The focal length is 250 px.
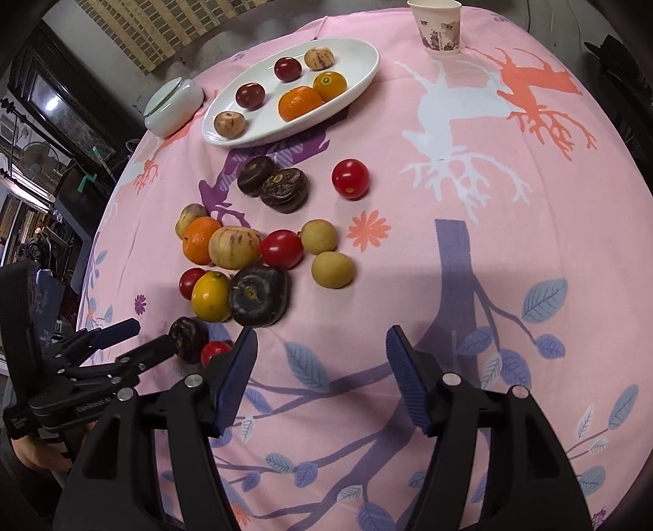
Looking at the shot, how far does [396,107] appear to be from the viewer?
8.47 inches

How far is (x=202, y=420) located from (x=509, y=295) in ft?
0.587

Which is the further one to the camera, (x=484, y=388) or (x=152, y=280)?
(x=152, y=280)

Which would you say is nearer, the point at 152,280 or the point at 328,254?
the point at 328,254

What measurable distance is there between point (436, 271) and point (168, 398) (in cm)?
16.3

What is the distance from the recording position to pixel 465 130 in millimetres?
177

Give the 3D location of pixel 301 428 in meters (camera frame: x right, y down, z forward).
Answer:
(-0.016, 0.115, 0.152)

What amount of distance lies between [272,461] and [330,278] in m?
0.150

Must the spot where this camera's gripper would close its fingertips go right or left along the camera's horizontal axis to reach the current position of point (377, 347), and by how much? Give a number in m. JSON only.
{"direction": "right", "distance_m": 0.034}

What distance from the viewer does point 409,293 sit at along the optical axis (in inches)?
6.29

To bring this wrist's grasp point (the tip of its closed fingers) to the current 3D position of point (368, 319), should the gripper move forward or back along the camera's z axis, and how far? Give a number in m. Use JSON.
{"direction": "forward", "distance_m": 0.035}

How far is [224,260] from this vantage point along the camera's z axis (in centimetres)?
17.8

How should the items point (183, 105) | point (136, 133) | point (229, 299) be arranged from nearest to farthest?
point (229, 299), point (183, 105), point (136, 133)

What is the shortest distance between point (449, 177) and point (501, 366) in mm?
145

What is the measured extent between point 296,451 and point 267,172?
9.32 inches

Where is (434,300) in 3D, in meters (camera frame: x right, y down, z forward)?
(0.072, 0.022, 0.153)

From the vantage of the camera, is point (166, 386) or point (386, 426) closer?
point (386, 426)

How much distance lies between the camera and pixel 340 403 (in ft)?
0.495

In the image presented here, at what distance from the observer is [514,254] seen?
13.8 centimetres

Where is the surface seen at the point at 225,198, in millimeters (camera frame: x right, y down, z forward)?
(-107, -75, 253)

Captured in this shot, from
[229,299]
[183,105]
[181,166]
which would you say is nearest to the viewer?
[229,299]

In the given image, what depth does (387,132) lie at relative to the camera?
209mm

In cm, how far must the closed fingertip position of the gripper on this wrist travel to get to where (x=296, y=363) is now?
5.6

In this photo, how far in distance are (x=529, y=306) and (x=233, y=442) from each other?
24.8cm

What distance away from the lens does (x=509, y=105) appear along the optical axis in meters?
0.161

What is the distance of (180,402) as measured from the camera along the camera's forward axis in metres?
0.062

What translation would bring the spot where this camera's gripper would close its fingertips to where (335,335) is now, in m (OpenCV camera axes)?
(0.007, 0.010, 0.039)
